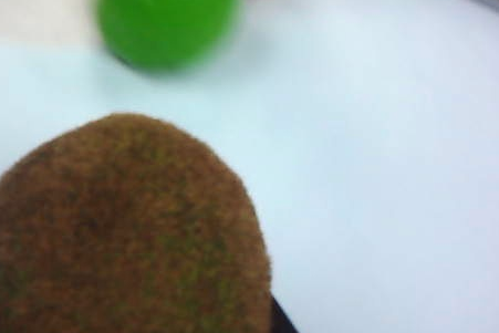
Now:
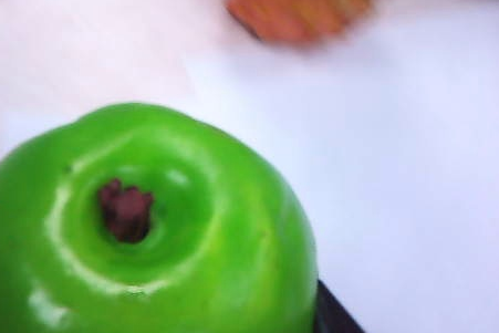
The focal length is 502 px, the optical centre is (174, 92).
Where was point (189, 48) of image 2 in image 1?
out of view
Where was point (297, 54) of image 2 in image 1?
out of view
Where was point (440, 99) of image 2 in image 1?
[350, 38]
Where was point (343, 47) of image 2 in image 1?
out of view
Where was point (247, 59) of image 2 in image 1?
hidden
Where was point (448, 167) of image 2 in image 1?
[351, 92]
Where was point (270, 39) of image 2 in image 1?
out of view
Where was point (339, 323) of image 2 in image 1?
on the gripper
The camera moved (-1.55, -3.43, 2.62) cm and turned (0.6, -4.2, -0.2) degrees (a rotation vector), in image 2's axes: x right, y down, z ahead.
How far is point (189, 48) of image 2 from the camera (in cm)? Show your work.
Match in image 1: out of view, so can't triangulate
Estimated depth ≈ 29.1 cm
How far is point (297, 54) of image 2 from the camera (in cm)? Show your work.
Match in image 1: out of view, so can't triangulate
Estimated depth ≈ 29.7 cm
